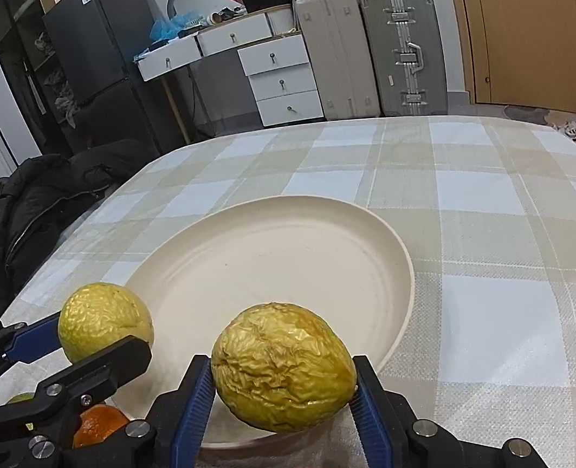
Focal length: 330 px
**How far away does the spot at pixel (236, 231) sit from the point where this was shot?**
About 27.9 centimeters

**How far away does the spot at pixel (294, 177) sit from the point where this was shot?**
About 36.0 centimeters

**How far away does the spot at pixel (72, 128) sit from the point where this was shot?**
About 205.2 centimeters

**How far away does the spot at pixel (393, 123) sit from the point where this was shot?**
About 44.2 centimeters

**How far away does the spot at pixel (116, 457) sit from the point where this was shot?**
About 5.4 centimeters

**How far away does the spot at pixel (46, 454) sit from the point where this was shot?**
About 4.9 centimeters

